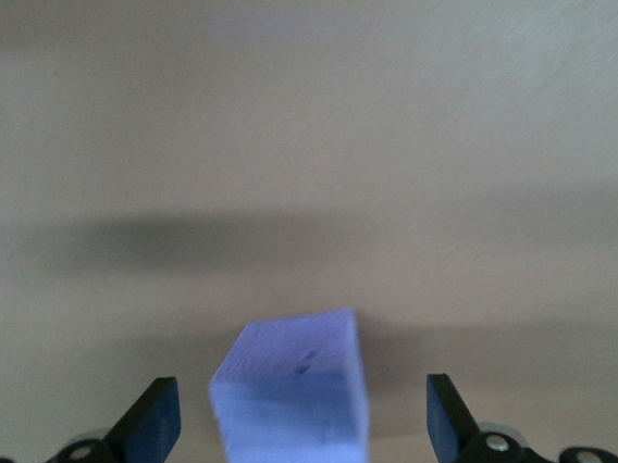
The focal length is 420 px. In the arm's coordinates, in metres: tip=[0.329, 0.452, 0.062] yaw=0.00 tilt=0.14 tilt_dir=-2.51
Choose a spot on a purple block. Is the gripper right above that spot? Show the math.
Purple block: pixel (297, 400)
Going straight down, the gripper lands at: (304, 380)
Offset right in the image ≈ -0.002 m
Offset up in the image ≈ -0.005 m
Image right, in the arm's axes = (cos(yaw), sin(yaw)) = (cos(0.00), sin(0.00)) = (1.000, 0.000)
Image up, in the arm's axes = (-sin(yaw), cos(yaw)) = (0.000, 1.000)
Move = offset right × image right + offset up × image up = -0.002 × (1.000, 0.000) + (-0.005) × (0.000, 1.000) = (-0.002, -0.005) m
Target = tip + move = (0.329, 0.452) + (-0.002, -0.005) = (0.327, 0.447) m
Distance to move = √((-0.002)² + (-0.005)²) = 0.005 m
Lined up (within 0.02 m)? 0.005 < 0.02, so yes
